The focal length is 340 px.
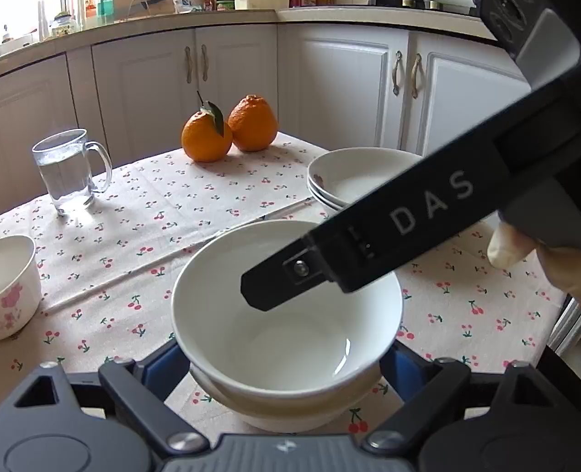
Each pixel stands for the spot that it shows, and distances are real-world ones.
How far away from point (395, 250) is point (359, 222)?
0.42 inches

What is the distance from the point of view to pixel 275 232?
0.617 ft

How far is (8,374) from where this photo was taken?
0.18m

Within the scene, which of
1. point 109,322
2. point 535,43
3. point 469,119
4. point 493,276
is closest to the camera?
point 535,43

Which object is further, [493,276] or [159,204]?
[159,204]

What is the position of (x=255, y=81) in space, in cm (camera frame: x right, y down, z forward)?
(-14.5, -64.9, 132.4)

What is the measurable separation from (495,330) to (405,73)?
3.007 ft

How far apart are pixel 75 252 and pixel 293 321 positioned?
0.27 meters

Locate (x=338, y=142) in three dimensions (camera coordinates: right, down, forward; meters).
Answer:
(0.182, -0.362, 1.270)

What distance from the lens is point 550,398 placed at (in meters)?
0.06

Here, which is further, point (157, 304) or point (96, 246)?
point (96, 246)

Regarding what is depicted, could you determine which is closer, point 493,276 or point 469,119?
point 493,276

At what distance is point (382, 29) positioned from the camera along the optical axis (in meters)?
0.90

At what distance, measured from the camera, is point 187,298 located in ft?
0.50

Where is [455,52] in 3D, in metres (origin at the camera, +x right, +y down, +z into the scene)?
(0.459, -0.522, 0.774)

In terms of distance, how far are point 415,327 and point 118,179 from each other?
0.45m

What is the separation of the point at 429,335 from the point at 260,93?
1.34 metres

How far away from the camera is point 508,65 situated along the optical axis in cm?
67.1

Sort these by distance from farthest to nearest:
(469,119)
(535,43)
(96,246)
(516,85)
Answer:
(469,119) > (516,85) > (96,246) > (535,43)

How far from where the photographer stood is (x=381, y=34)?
91.6cm

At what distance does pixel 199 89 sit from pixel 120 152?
0.38 metres

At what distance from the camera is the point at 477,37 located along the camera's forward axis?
0.70 meters

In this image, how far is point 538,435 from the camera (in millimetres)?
47
